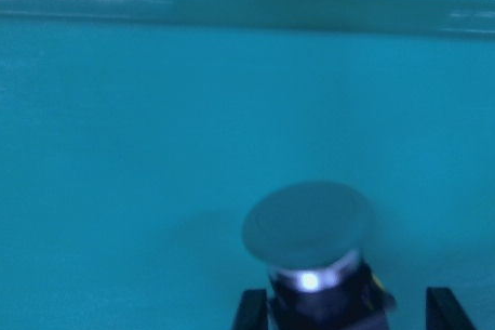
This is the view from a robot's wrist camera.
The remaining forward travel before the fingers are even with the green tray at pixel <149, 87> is 2.7 centimeters.
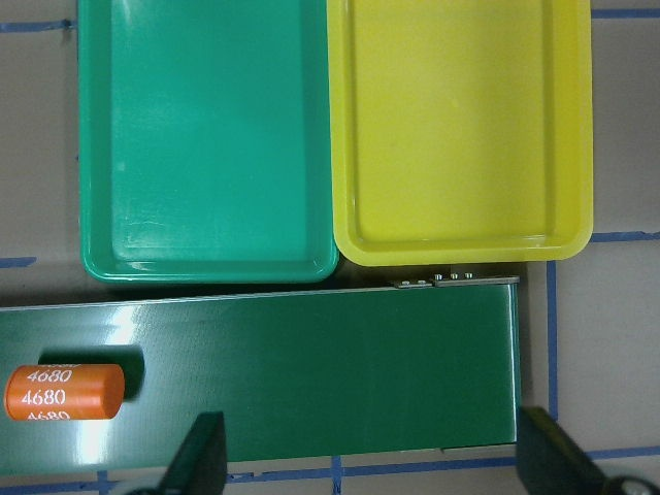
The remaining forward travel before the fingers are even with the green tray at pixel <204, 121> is 34.8 centimeters.
